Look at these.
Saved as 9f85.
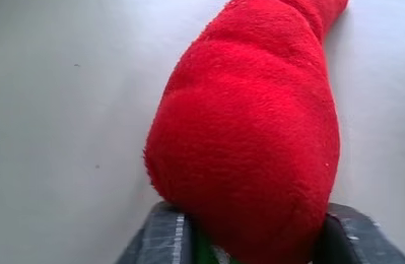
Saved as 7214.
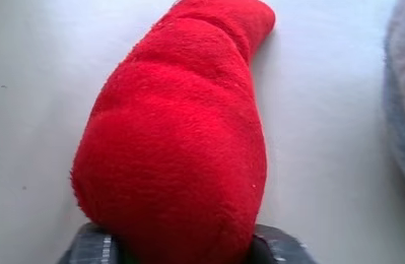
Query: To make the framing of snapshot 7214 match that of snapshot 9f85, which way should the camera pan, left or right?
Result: left
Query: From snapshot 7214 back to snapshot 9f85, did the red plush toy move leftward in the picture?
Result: no
